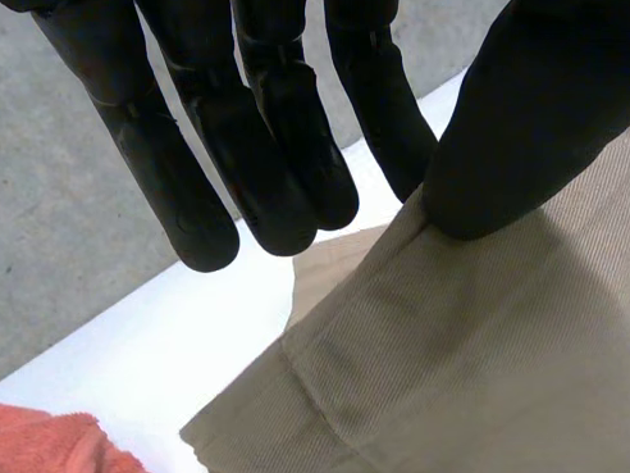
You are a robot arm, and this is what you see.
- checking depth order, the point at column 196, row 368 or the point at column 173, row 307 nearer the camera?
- the point at column 196, row 368
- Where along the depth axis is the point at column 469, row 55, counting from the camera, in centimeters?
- 85.6cm
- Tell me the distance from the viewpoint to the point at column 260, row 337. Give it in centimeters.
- 37.1cm
